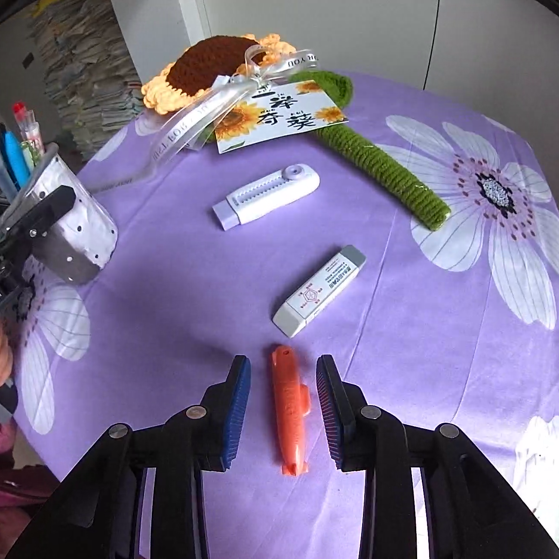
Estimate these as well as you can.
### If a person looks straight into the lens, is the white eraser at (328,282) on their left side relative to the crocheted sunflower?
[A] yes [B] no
[A] yes

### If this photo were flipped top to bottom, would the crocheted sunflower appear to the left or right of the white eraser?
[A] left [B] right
[A] left

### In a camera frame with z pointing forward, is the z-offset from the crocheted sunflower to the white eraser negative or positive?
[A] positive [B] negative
[B] negative

